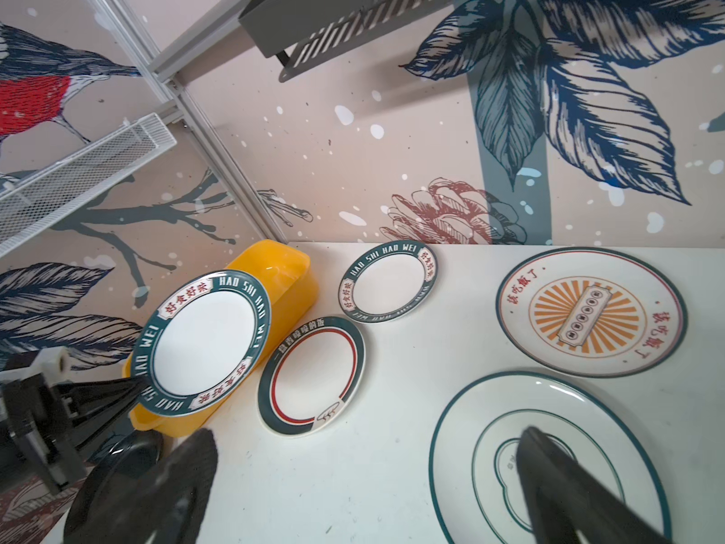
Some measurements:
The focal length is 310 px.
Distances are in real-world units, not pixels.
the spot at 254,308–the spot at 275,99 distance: 36cm.
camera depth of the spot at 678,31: 27cm.
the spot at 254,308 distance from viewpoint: 39cm.
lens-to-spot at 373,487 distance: 33cm.
